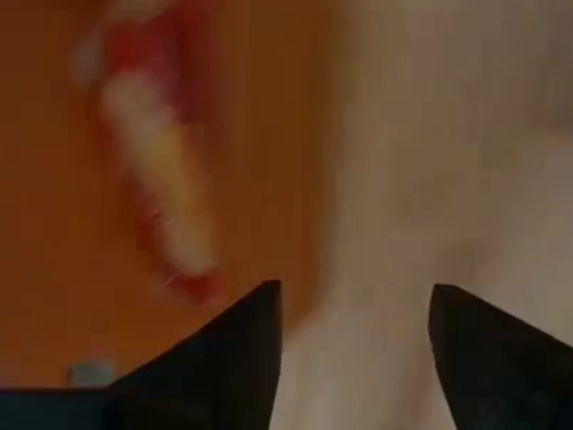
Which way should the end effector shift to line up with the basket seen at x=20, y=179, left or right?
left

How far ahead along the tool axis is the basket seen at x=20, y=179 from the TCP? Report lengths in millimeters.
146

